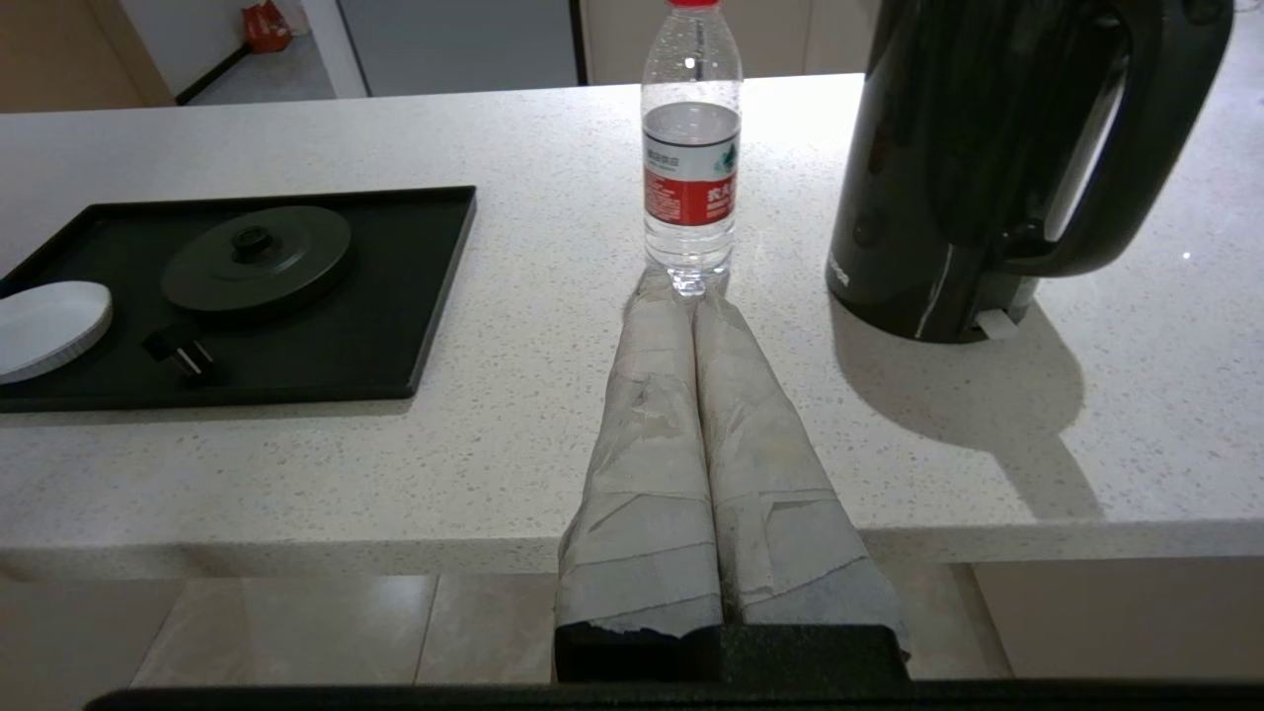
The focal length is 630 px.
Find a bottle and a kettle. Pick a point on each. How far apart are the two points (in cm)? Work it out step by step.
Bottle: pixel (691, 82), depth ≈ 35.6 cm
Kettle: pixel (1033, 97), depth ≈ 29.3 cm
Difference in the image plane ≈ 15.8 cm
Depth difference = 35.6 − 29.3 = 6.3 cm
Distance = √(difference in the image plane² + depth difference²) = √(15.8² + 6.3²) = 17.0 cm
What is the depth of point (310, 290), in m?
0.456
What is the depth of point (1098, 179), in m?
0.278
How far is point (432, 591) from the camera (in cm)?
122.1
